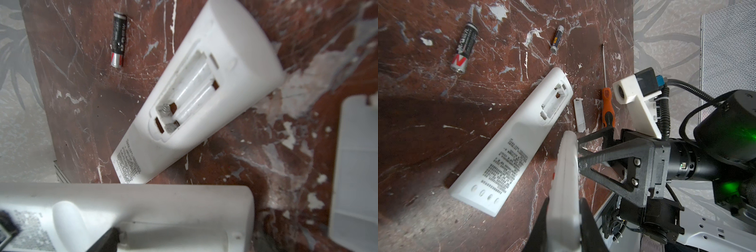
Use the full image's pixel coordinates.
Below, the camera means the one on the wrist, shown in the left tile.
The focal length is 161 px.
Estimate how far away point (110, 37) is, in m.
0.168
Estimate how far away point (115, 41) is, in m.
0.147
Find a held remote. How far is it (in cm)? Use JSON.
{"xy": [159, 217], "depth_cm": 8.8}
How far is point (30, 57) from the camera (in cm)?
50.4
